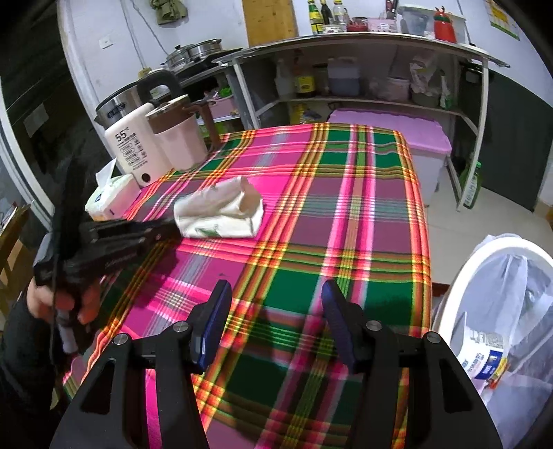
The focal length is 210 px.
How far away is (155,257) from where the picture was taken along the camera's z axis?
8.99 inches

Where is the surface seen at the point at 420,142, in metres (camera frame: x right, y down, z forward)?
(0.524, -0.327, 0.586)

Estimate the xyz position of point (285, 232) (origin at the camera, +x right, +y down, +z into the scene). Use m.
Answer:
(0.010, 0.000, 0.204)

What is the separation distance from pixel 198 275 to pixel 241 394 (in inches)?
4.65

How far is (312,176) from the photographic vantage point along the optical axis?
0.833 feet

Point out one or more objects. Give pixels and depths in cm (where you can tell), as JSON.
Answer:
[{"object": "white bin", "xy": [459, 283]}, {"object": "plaid table", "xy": [363, 214], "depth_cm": 19.4}]

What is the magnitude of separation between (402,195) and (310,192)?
105mm

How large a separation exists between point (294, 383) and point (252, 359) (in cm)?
3.5

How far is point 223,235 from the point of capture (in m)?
0.217

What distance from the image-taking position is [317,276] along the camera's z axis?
0.164 m

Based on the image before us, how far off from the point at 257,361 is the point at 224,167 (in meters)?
0.291

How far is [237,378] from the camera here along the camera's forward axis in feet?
0.404

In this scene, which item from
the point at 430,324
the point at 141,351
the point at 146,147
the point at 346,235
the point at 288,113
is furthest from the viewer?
the point at 288,113

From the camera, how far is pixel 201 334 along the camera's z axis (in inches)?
2.80

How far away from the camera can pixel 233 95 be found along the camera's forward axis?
807mm

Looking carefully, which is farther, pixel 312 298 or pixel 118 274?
pixel 118 274

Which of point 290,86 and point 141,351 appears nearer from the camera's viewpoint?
point 141,351

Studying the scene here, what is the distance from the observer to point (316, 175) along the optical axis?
25.3 cm
